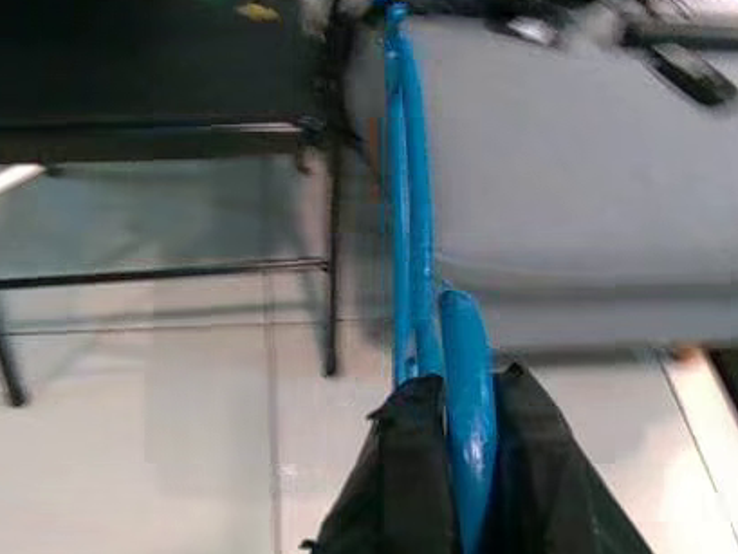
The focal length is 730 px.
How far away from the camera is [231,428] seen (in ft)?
2.972

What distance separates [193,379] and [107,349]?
125 millimetres

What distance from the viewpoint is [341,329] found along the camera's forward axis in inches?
40.20

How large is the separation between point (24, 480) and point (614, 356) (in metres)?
0.784

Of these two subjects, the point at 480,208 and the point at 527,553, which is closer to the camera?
the point at 527,553

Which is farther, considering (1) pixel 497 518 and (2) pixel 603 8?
(2) pixel 603 8

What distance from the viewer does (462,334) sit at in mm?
93

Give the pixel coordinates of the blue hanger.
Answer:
(430, 329)

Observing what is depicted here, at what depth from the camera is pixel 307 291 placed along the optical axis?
1.064 metres

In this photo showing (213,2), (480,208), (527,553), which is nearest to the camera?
(527,553)

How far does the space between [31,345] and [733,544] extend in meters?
0.922

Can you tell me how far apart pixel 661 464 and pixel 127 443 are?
0.675m

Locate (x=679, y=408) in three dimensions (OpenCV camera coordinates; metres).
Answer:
(0.428, 0.181, 0.980)

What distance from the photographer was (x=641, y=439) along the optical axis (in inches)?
37.19

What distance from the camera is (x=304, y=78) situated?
776 mm

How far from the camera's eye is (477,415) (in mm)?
82

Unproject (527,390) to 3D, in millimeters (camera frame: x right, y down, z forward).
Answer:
(20, 14, 91)

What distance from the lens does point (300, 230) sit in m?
1.145
